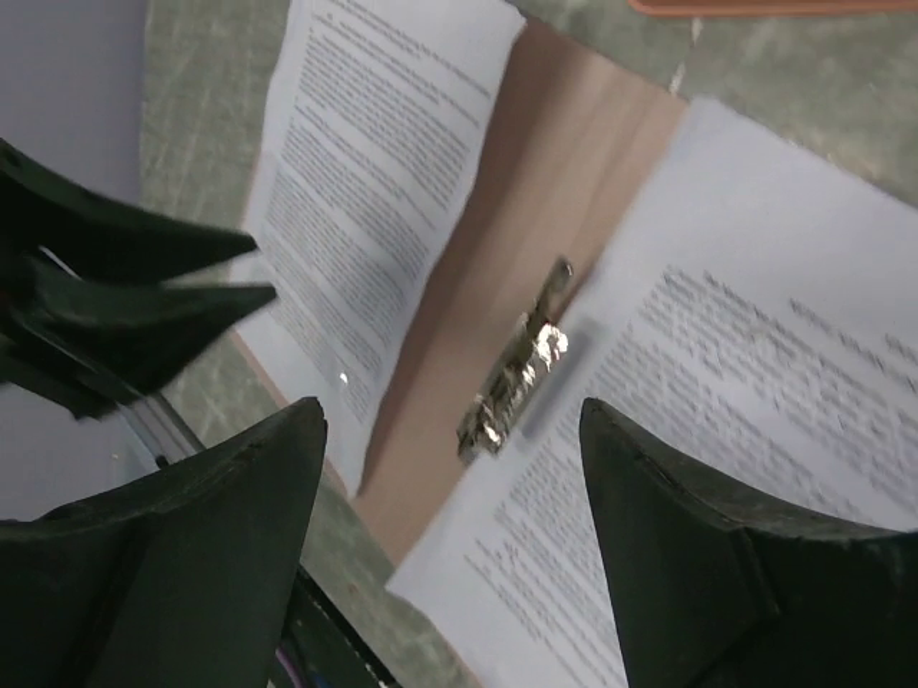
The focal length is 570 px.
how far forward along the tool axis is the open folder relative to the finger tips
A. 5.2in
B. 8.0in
A
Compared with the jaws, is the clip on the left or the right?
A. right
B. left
A
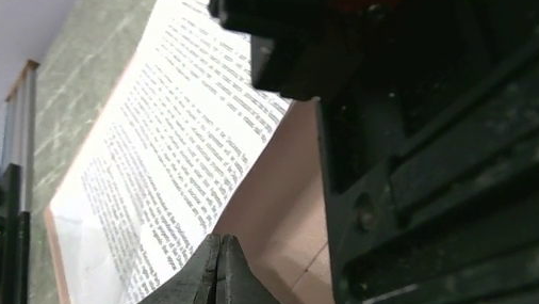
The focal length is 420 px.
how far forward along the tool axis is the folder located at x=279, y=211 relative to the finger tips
0.4in
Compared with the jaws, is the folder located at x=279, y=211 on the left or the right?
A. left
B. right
B
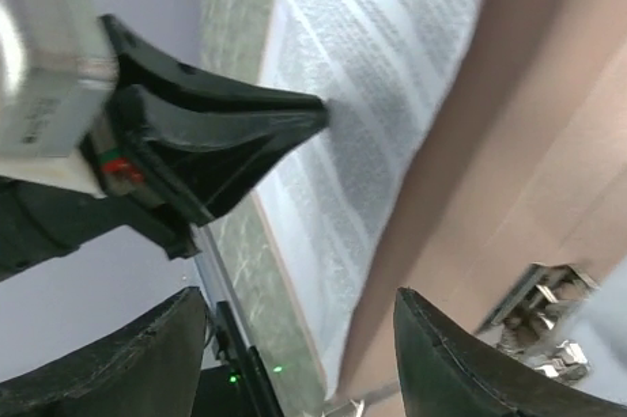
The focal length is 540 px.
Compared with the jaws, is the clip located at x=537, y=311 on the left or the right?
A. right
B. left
A
